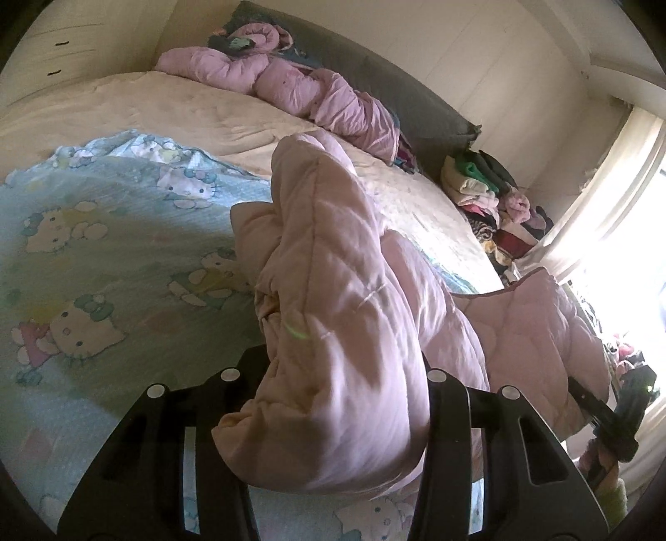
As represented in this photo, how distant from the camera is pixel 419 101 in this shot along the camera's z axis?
153.3 centimetres

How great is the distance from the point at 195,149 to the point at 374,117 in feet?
3.112

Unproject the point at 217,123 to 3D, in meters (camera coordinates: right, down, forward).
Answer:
(-0.325, -0.401, 0.587)

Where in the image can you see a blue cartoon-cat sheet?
(104, 266)

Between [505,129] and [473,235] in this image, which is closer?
[473,235]

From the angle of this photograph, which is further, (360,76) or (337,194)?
(360,76)

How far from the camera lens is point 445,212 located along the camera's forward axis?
1.171 meters

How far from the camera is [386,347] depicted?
2.80 inches

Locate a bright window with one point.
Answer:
[624, 232]

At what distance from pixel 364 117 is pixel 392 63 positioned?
0.971 meters

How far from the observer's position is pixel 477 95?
61.45 inches

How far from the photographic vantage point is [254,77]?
3.091 feet

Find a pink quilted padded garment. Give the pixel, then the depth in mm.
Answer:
[345,300], 77 mm

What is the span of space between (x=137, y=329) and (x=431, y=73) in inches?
89.51

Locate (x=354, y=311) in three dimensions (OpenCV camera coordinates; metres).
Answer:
(0.006, 0.013, 0.076)

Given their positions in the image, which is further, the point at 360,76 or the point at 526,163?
the point at 526,163

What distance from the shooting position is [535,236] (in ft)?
5.013

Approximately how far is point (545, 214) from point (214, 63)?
255.7 cm

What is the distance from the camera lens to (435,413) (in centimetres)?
6.3

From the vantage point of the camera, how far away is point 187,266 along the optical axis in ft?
0.802
